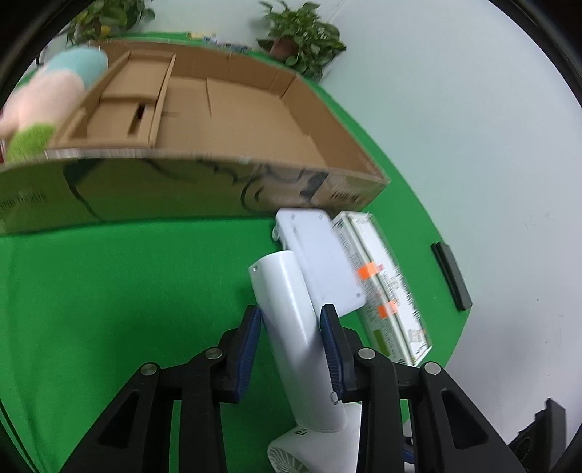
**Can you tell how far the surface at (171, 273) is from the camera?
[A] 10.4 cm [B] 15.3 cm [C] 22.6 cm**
[B] 15.3 cm

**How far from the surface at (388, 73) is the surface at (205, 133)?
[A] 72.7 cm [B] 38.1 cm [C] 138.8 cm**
[A] 72.7 cm

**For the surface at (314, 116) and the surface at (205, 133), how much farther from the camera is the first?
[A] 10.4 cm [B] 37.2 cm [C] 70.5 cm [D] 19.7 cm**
[A] 10.4 cm

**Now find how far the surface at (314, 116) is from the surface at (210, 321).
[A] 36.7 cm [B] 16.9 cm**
[A] 36.7 cm

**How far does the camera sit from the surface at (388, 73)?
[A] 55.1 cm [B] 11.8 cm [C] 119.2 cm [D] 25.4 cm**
[A] 55.1 cm

